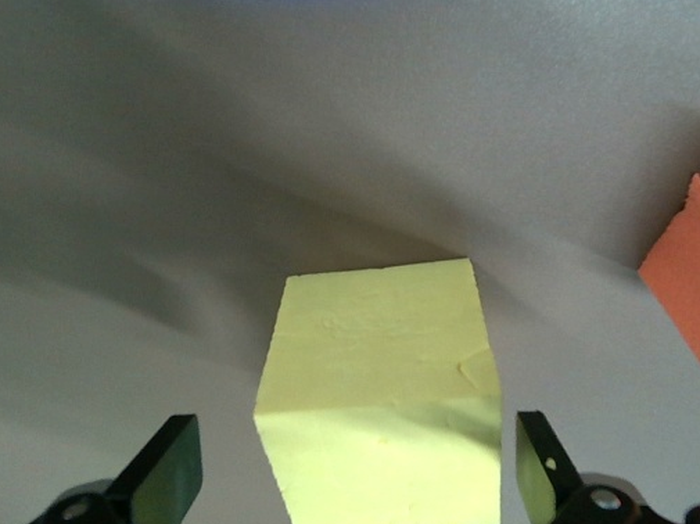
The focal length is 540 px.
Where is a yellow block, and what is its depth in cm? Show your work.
Position in the image: (379, 395)
Opposite edges: (256, 405), (501, 392)
Size in the image = √((501 - 256)² + (405 - 392)²) = 245 px
Physical size ≈ 5.9 cm
Distance = focal length · physical size / size in the image = 540 · 5.9 / 245 = 13.0 cm
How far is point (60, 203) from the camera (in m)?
0.163
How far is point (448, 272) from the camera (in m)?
0.169
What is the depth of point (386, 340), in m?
0.144
